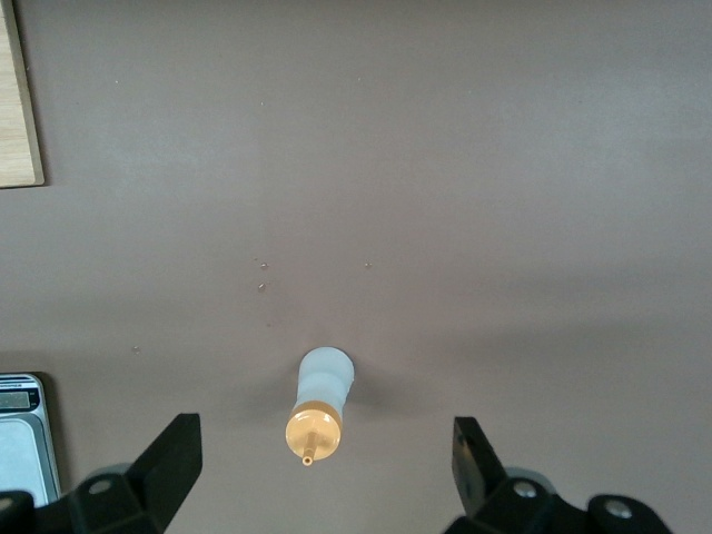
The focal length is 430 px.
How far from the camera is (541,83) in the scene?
1.658 ft

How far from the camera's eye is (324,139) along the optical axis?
1.704ft

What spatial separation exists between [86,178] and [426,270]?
44.0 cm

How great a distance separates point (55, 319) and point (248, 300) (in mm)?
260

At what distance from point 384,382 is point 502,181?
11.65 inches

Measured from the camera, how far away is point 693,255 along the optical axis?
535 millimetres

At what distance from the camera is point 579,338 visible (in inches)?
21.87

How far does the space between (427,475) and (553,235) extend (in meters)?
0.363

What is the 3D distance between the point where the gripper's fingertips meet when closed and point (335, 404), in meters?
0.281

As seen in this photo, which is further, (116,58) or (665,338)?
(665,338)

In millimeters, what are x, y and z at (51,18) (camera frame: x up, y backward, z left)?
(294, -502, 360)

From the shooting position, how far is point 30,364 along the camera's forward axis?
22.53 inches

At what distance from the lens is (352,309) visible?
554 mm

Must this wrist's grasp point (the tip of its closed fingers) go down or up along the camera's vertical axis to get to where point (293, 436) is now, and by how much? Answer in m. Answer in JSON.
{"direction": "down", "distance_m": 0.100}

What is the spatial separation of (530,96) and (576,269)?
22.1 centimetres

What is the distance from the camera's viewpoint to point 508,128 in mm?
514

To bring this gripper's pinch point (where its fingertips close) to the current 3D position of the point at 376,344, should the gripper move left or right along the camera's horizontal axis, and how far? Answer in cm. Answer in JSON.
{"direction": "right", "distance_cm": 3.4}

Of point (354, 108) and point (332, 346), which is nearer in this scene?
point (354, 108)

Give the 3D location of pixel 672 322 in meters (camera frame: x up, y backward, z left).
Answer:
(-0.069, -0.550, -0.405)

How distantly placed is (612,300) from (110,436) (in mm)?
694

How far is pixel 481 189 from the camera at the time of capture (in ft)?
1.727

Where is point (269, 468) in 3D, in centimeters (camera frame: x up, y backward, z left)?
(-27.7, -59.2, 12.3)

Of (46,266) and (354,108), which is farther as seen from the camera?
(46,266)

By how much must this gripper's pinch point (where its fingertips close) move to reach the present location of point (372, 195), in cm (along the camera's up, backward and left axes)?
(15.0, -36.6, -2.7)

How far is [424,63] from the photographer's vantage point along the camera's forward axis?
19.83 inches
